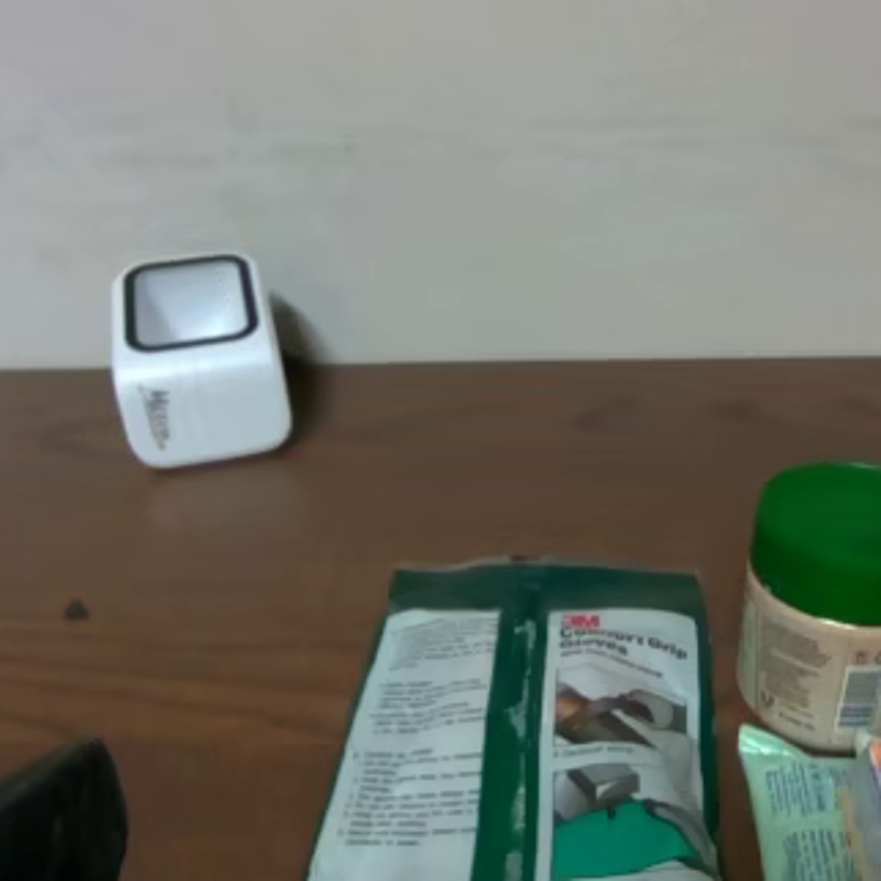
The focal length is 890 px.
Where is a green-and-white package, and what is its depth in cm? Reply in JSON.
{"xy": [513, 865], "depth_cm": 26.1}
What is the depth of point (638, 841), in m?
0.261
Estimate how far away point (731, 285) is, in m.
0.592
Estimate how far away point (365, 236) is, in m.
0.581
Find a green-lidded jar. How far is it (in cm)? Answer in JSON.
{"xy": [857, 529], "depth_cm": 28.8}
